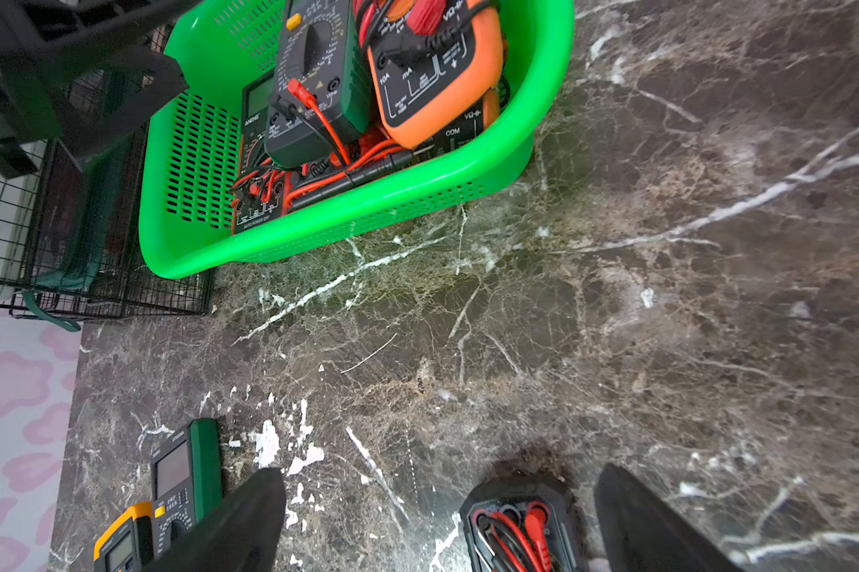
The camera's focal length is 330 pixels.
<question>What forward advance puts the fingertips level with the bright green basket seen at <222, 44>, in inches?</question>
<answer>approx. 14 in</answer>
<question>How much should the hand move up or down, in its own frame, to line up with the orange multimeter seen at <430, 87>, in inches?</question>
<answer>4 in up</answer>
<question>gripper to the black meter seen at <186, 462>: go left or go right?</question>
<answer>left</answer>
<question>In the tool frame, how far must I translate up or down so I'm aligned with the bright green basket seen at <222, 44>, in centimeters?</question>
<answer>15 cm up</answer>
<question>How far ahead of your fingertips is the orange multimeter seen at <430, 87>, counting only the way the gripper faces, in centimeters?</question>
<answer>approx. 14 cm</answer>
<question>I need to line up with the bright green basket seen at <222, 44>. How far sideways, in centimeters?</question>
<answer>23 cm left</answer>
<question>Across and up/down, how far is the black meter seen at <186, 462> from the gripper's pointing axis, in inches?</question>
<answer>10 in left, 8 in down</answer>
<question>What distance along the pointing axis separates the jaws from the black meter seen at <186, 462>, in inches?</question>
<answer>approx. 7 in</answer>
